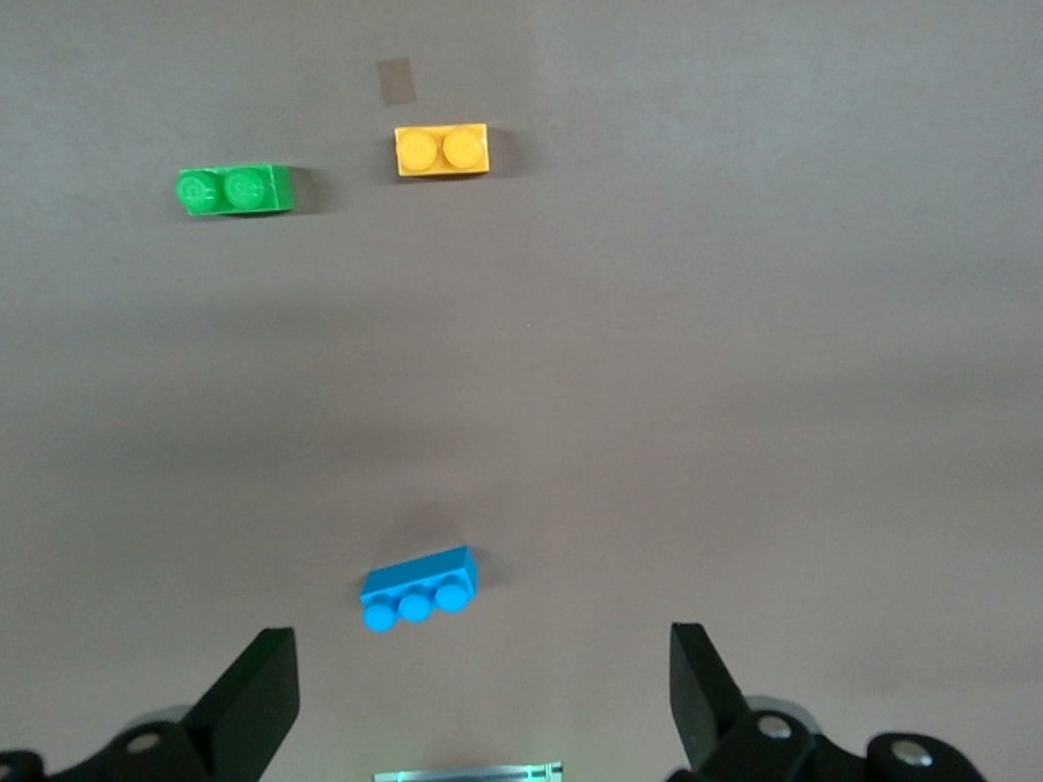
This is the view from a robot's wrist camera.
- In the robot's view, is the green brick at 258,188 wider than 10 mm? Answer yes or no.
- Yes.
- If the yellow block at 429,150 stays put, which way does the green brick at 258,188 go to reach it, right or left?
- Right.
- Is the measured width of the yellow block at 429,150 below 50 mm? Answer yes or no.
- Yes.
